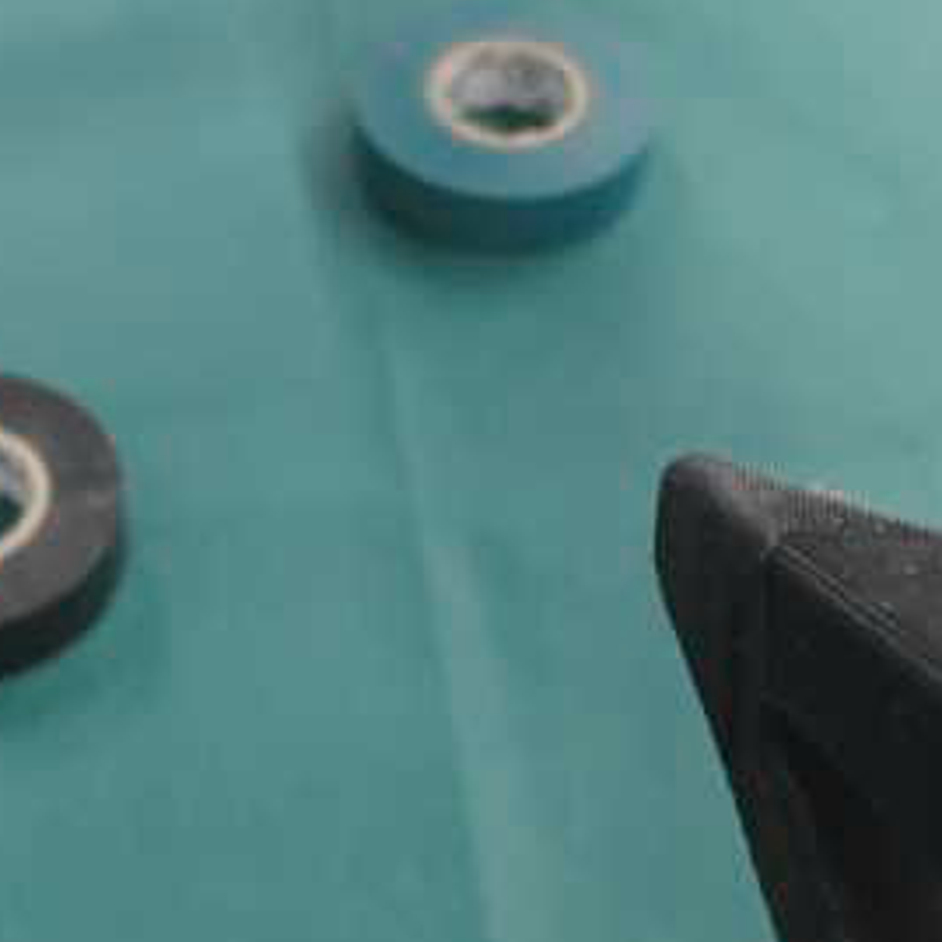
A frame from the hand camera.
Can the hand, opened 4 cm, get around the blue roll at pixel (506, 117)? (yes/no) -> no
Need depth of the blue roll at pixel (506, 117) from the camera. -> Measured from the camera, the blue roll at pixel (506, 117) is 0.530 m away.
